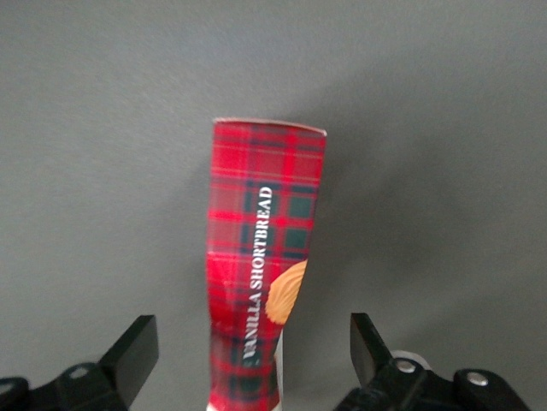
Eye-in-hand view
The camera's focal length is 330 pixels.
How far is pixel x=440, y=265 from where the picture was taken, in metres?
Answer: The camera is 0.24 m from pixel x=440, y=265.
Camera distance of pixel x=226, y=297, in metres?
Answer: Pixel x=226, y=297 sits about 0.14 m away.
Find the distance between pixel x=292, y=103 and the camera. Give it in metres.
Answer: 0.21 m from the camera.
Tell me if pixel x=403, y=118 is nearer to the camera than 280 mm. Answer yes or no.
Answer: yes
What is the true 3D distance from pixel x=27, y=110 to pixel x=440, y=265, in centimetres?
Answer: Somewhere around 30 cm.
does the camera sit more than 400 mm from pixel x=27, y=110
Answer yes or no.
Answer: no
